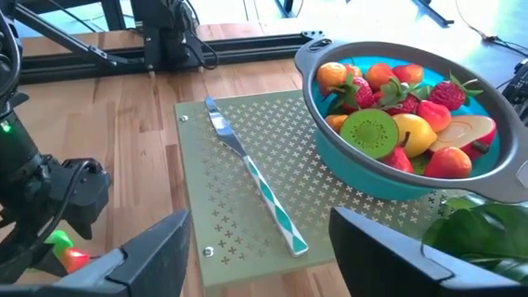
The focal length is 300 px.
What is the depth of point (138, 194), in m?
0.473
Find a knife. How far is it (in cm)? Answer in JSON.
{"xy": [296, 242], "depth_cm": 26.6}
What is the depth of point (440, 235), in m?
0.261
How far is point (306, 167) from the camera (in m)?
0.330
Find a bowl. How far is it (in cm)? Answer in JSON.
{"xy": [497, 179], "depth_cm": 23.0}
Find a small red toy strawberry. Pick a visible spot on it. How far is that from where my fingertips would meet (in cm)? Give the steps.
Where the fingertips would meet: pixel (266, 218), depth ≈ 10.9 cm
Small red toy strawberry: pixel (450, 94), depth ≈ 30.0 cm
Ahead = object depth - fingertip depth = 30.0 - 10.9 = 19.1 cm
Right of the fingertips ≈ 20.4 cm
Down from the fingertips ≈ -9.2 cm
Straight-line distance = √(ahead² + right² + down²) = √(19.1² + 20.4² + (-9.2)²) = 29.4 cm
